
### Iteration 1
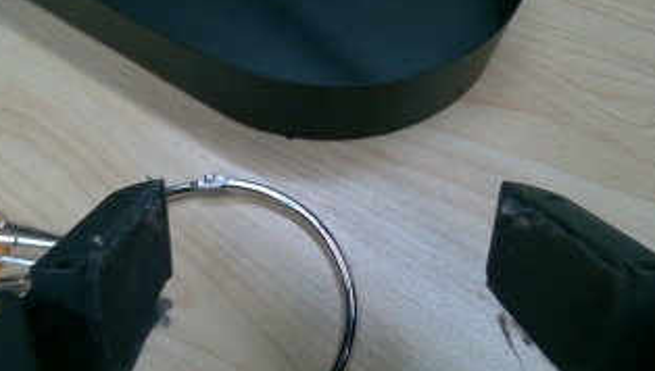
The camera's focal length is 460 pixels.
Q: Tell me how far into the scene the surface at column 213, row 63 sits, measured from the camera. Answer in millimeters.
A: 147 mm.
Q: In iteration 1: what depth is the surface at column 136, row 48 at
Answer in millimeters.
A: 168 mm.
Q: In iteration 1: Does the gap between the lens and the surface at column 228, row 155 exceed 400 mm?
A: No.

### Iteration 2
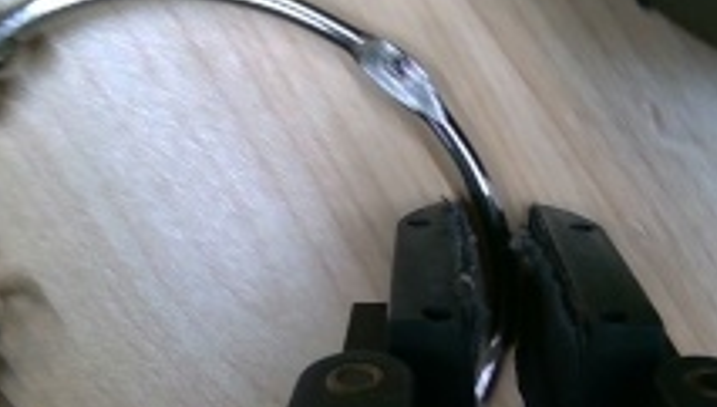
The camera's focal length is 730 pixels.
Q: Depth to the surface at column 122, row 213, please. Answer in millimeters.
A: 112 mm.
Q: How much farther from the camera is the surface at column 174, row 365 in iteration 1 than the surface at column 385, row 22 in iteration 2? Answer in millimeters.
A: 26 mm.
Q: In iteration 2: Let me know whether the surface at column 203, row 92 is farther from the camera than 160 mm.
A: No.

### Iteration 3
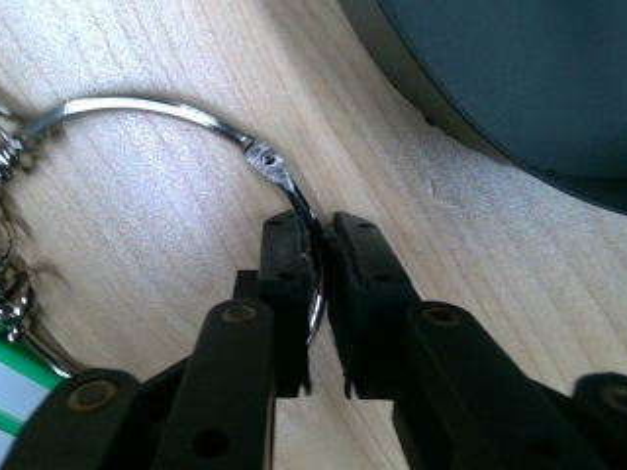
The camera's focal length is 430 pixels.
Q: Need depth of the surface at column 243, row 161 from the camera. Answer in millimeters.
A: 102 mm.
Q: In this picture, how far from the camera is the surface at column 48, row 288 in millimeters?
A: 110 mm.
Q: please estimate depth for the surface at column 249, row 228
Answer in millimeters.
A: 108 mm.

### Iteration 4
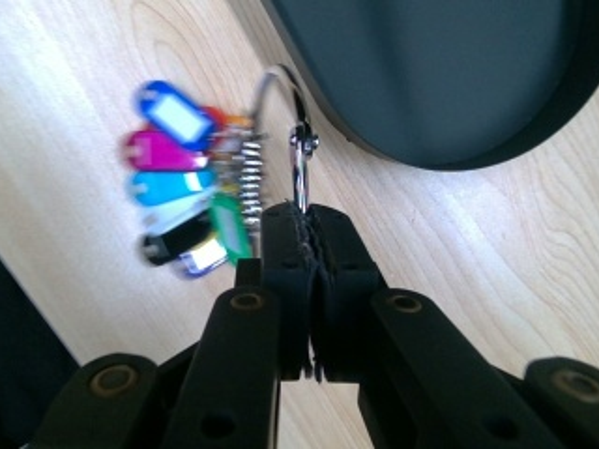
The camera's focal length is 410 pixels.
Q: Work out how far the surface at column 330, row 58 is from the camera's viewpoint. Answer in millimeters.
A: 216 mm.
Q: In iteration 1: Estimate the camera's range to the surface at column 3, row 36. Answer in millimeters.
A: 184 mm.

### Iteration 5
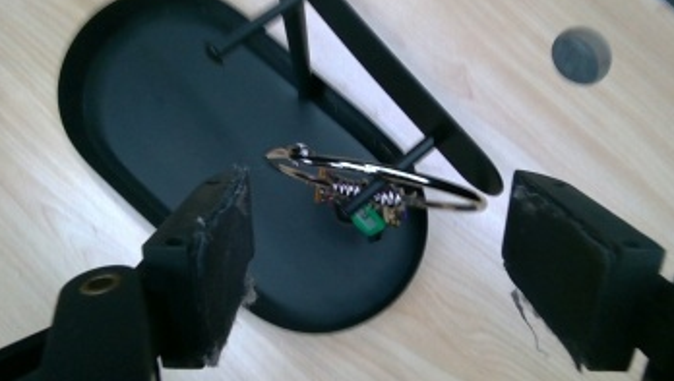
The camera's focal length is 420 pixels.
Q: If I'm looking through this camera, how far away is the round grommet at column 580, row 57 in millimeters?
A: 343 mm.
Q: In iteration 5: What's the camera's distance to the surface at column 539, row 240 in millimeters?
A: 85 mm.
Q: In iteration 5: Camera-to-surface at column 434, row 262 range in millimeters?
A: 320 mm.
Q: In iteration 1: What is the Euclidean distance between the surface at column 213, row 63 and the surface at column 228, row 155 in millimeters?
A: 34 mm.
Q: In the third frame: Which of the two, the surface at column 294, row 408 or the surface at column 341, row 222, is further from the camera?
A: The surface at column 294, row 408.
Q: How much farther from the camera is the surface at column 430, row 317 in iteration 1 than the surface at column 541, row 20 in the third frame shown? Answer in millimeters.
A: 47 mm.
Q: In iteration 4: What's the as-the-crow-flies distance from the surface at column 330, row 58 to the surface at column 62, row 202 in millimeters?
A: 165 mm.
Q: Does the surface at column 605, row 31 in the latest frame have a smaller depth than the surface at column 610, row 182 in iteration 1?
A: No.
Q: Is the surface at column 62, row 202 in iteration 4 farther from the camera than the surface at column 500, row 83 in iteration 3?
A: Yes.
